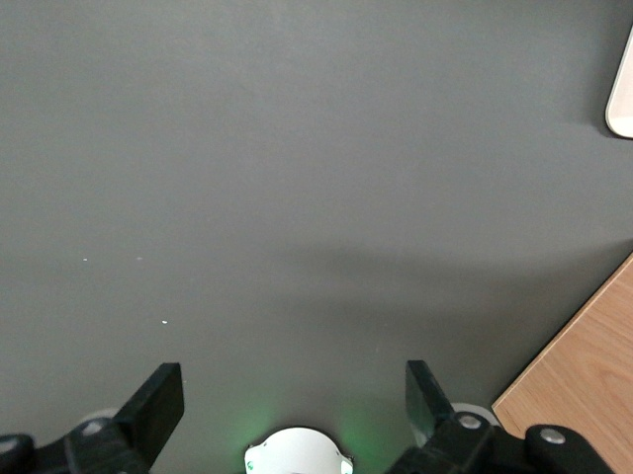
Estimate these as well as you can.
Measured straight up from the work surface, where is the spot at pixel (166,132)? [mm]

0

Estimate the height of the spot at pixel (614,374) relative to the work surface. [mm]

125

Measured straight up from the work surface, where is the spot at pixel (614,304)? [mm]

49

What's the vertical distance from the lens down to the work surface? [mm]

537

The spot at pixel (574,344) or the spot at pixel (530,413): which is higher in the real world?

spot at pixel (530,413)

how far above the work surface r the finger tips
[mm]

396

